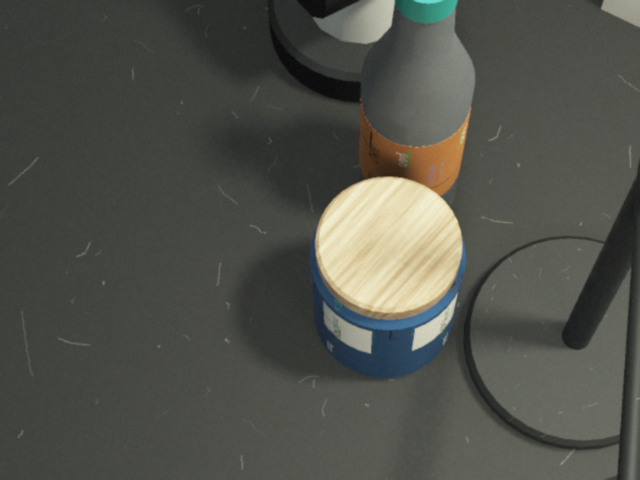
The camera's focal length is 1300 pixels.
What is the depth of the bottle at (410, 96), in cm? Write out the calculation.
Physical size ≈ 5.8 cm
Edges: (361, 88), (470, 106)
Size in pixels = √((470 - 361)² + (106 - 88)²) = 110 px
Depth = focal length · physical size / size in pixels = 1300 · 5.8 / 110 = 68.5 cm
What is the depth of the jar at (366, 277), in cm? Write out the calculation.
Physical size ≈ 8.0 cm
Edges: (311, 277), (462, 277)
Size in pixels = 462 - 311 = 151 px
Depth = focal length · physical size / size in pixels = 1300 · 8.0 / 151 = 68.9 cm
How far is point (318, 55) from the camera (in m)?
0.809
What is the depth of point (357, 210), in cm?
68.1
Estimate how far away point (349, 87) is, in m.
0.814
